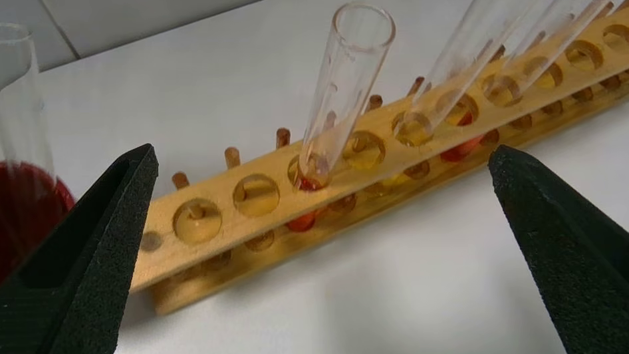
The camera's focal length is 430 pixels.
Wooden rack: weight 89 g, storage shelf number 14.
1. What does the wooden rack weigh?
The wooden rack weighs 89 g.
2. Distance of the point at [216, 266] from the lens? Reply in plain English.
I'd estimate 26.5cm.
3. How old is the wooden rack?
I can't tell the rack's age from the photo.
4. distance camera the red tube at [342, 92]
Reply in plain English.
I'd estimate 14.2cm.
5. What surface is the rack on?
The rack is on a smooth, whitish surface.
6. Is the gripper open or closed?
Open
